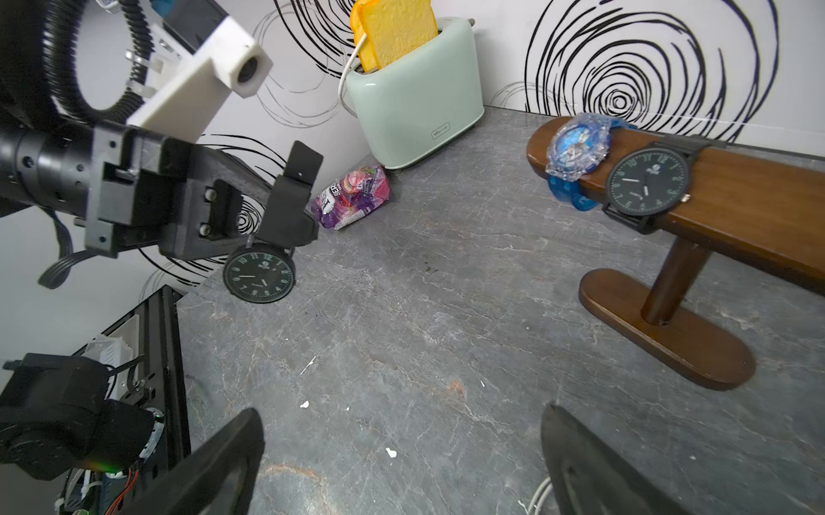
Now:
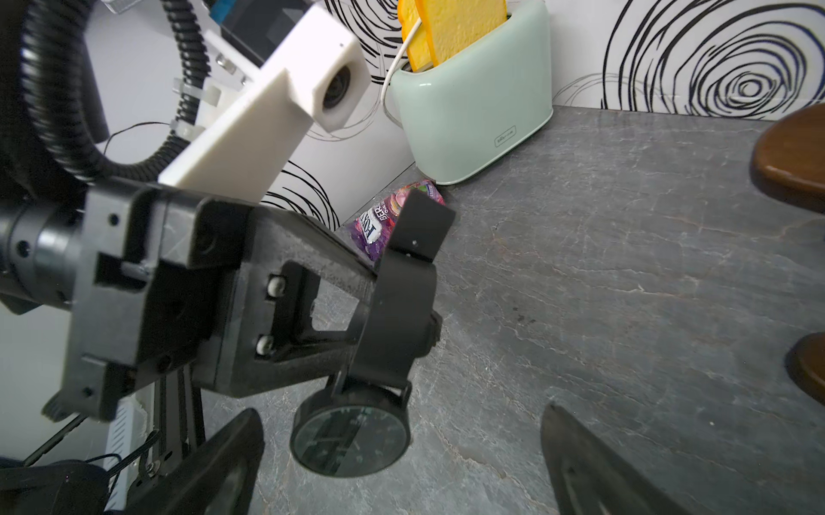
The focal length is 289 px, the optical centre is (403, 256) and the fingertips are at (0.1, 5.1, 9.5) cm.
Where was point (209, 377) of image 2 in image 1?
[169, 247]
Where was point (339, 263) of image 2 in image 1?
[250, 182]
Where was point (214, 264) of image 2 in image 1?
[172, 175]
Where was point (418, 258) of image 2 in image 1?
[301, 182]
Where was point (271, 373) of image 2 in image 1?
[209, 247]
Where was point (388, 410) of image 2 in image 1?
[281, 258]
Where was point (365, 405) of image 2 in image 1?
[267, 253]
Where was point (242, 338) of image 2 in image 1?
[190, 224]
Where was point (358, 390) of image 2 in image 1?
[262, 246]
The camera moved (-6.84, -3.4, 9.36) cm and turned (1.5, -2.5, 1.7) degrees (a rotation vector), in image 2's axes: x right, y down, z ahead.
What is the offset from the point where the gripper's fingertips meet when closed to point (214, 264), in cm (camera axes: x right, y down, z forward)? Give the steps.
Match in image 1: (172, 175)
Lens distortion: small, but non-square pixels can throw off triangulation
Depth by eye ≈ 9.0 cm
Right of the camera = (x − centre x) × depth / focal length = (214 − 403) × 9.0 / 289 = -5.9 cm
Down from the camera = (y − centre y) × depth / focal length = (264 − 256) × 9.0 / 289 = 0.2 cm
From the fingertips = (right, down, depth) − fingertips = (-5.9, 0.2, 9.0) − (0.1, 5.1, 9.5) = (-6.0, -4.9, -0.5) cm
If I closed now, would that point be between the fingertips? no
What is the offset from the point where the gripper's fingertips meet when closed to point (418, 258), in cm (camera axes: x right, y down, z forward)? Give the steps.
Match in image 1: (301, 182)
Lens distortion: small
Corrected for the turn = (301, 182) rotated by (-1.5, 2.5, -1.7) degrees = (314, 194)
Parallax in x = 314 − 418 = -104 px
Pixels from centre = 314 − 403 = -89 px
Depth = (focal length × move right − pixels from centre × move ahead) / parallax = (289 × (-6.84) − (-89) × 9.36) / (-104) = (-1976.76 − (-833.04)) / (-104) = -1143.72 / (-104) = 11.0 cm
Right of the camera = (x − centre x) × depth / focal length = (418 − 403) × 11.0 / 289 = 0.6 cm
Down from the camera = (y − centre y) × depth / focal length = (258 − 256) × 11.0 / 289 = 0.1 cm
From the fingertips = (right, down, depth) − fingertips = (0.6, 0.1, 11.0) − (0.1, 5.1, 9.5) = (0.5, -5.0, 1.5) cm
If I closed now, would that point be between the fingertips? no
